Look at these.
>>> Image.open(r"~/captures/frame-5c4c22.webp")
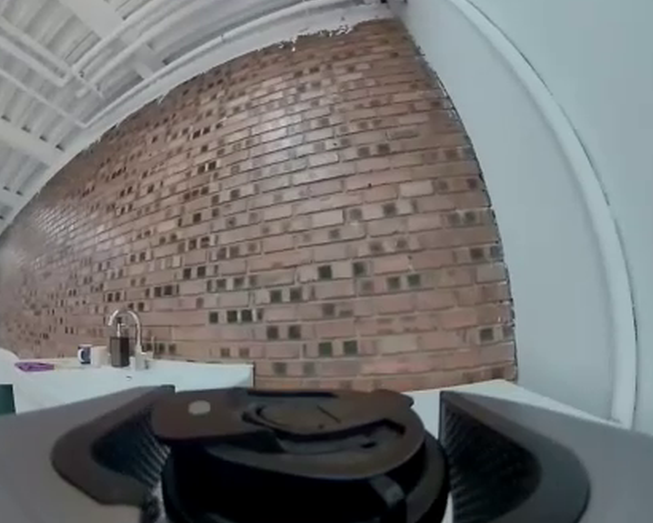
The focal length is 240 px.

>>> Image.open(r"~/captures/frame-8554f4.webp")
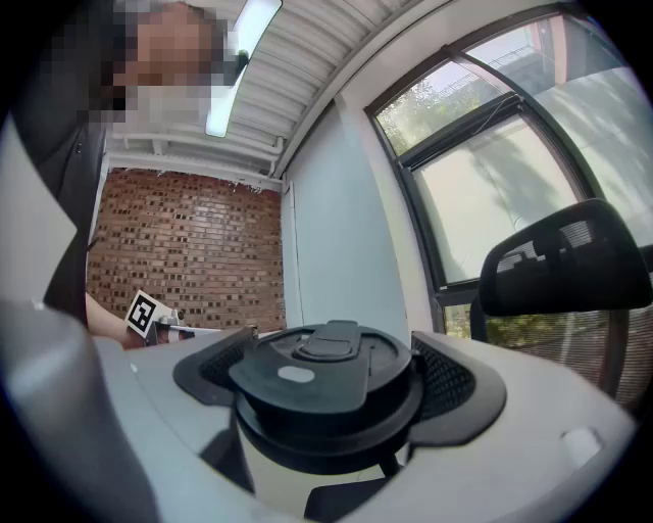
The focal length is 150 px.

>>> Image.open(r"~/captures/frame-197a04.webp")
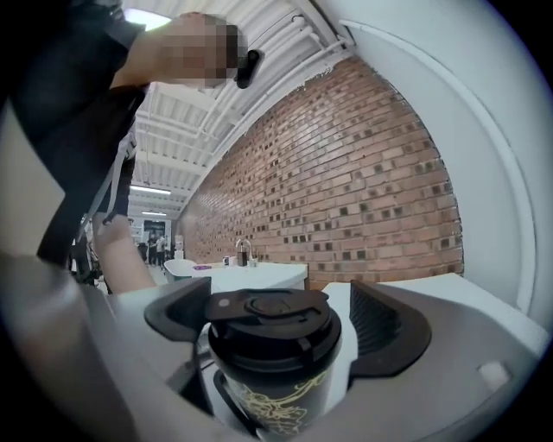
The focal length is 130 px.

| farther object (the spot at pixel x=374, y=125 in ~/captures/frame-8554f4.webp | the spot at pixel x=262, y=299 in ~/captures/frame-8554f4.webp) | The spot at pixel x=262, y=299 in ~/captures/frame-8554f4.webp. |
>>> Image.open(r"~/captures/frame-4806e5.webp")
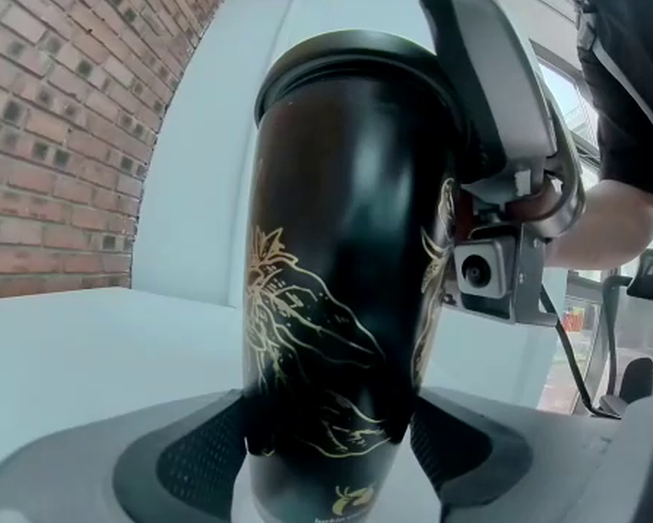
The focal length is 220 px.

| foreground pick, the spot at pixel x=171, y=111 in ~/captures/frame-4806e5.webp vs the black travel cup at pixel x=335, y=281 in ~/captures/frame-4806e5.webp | The black travel cup at pixel x=335, y=281 in ~/captures/frame-4806e5.webp. |
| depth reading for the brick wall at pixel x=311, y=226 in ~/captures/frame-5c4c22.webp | 0.817 metres. |
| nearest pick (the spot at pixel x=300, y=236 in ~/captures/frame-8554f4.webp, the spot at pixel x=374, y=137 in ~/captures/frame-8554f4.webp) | The spot at pixel x=374, y=137 in ~/captures/frame-8554f4.webp. |
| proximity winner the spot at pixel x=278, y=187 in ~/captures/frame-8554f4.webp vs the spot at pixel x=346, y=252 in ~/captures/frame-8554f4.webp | The spot at pixel x=346, y=252 in ~/captures/frame-8554f4.webp. |
